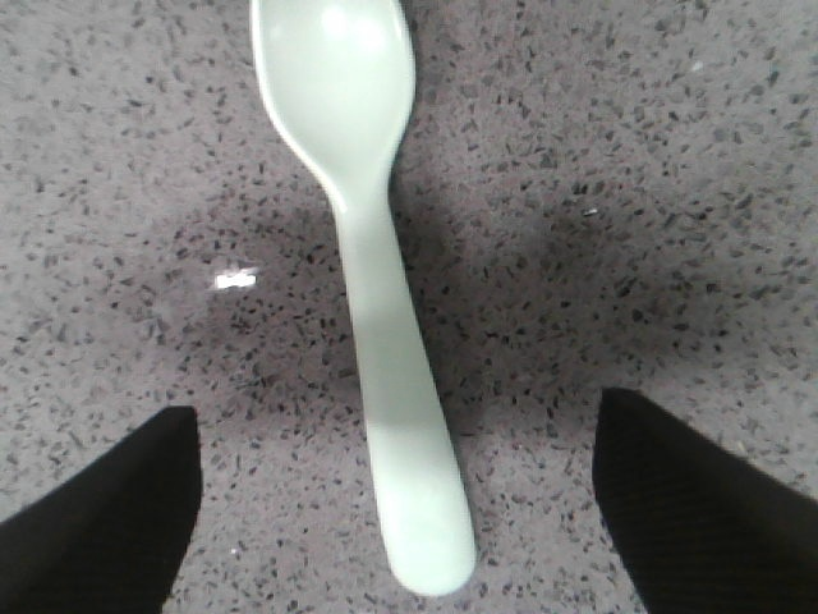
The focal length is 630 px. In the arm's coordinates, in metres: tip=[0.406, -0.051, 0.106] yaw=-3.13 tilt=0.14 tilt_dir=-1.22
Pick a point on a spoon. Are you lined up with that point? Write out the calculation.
Spoon: at (334, 58)
Where the gripper would land: (399, 386)
Offset right in the picture ≈ -0.015 m
Offset up in the picture ≈ 0.070 m
Picture right, in the arm's axes = (cos(yaw), sin(yaw)) = (cos(-3.13), sin(-3.13)) = (-1.000, -0.012)
Picture up, in the arm's axes = (-sin(yaw), cos(yaw)) = (0.012, -1.000)
Move = offset right * picture right + offset up * picture up = -0.015 * (-1.000, -0.012) + 0.070 * (0.012, -1.000) = (0.016, -0.070) m
Target = tip + move = (0.406, -0.051) + (0.016, -0.070) = (0.422, -0.121) m
Distance to move = sqrt(0.016^2 + (-0.070)^2) = 0.072 m
Lined up (within 0.02 m)? 0.072 >= 0.02, so no
